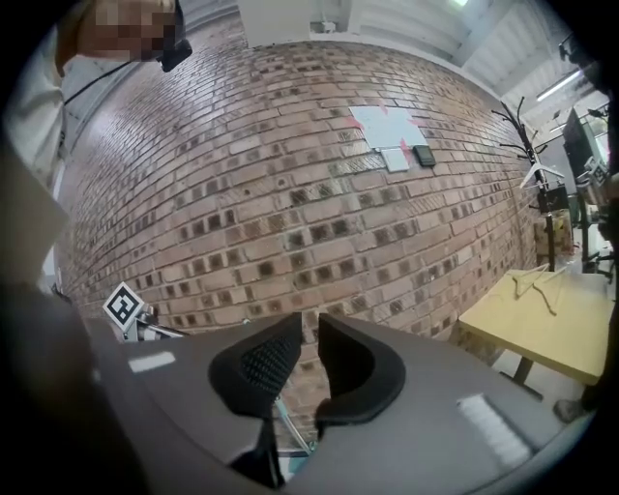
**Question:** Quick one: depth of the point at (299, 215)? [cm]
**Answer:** 42.4 cm.

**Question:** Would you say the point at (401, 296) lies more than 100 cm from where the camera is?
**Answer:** No.

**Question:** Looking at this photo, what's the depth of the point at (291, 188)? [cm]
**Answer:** 42.8 cm.

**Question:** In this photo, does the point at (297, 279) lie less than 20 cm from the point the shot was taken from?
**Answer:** No.

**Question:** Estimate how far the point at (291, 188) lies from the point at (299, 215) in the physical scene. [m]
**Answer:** 0.089 m.

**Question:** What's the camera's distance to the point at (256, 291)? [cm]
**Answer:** 41.2 cm.

